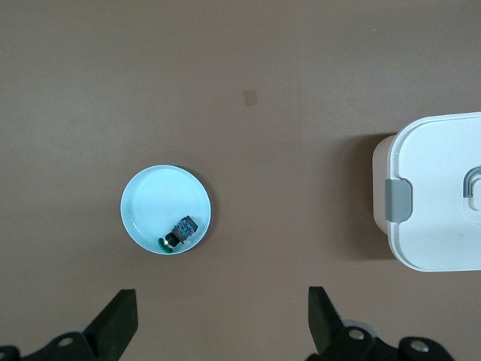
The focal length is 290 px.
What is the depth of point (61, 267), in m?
0.63
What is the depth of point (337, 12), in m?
0.55
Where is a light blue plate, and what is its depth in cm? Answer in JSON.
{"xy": [162, 195], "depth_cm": 60.1}
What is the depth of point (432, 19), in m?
0.54
